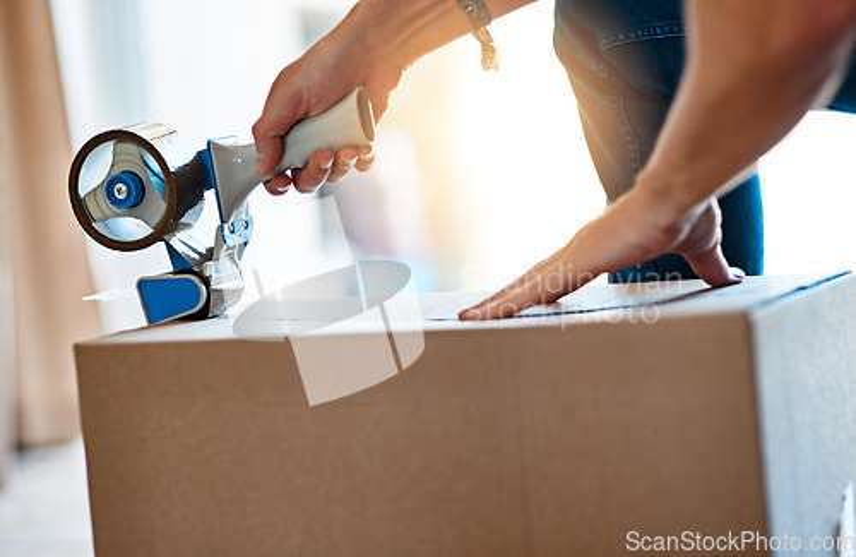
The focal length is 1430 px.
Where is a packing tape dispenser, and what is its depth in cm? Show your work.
Position in the image: (182, 197)
Endpoints: (93, 239), (374, 122)
Size in pixels = sqrt((374 - 93)^2 + (239 - 122)^2) = 304 px
Actual size: about 23.0 cm
Depth = focal length * actual size / size in pixels = 1430 * 23.0 / 304 = 108.2 cm
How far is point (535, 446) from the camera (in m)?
0.88
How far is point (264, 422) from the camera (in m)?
0.94
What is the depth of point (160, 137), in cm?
106.1
